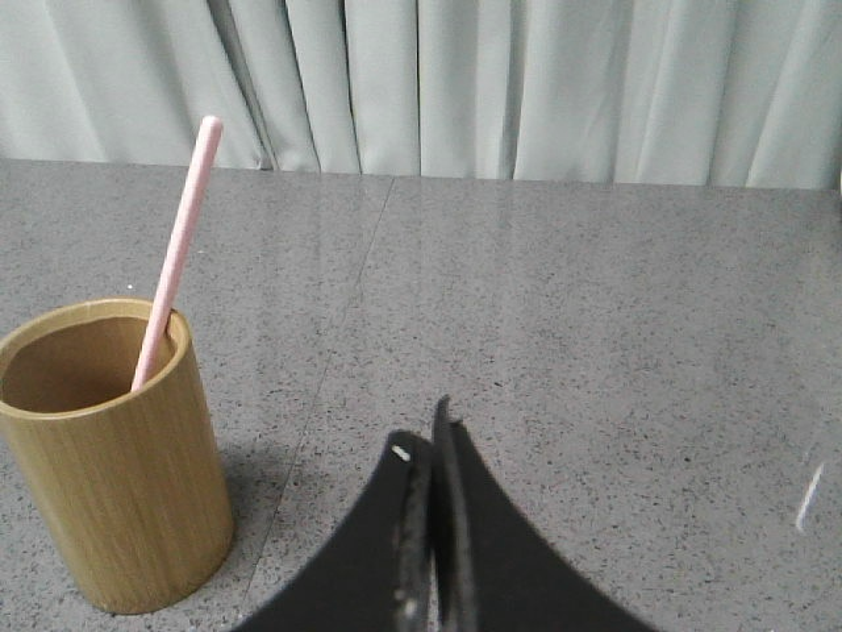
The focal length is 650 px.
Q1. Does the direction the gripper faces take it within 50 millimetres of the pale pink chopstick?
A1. no

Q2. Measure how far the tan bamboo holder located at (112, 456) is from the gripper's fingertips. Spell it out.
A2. one hundred ninety-two millimetres

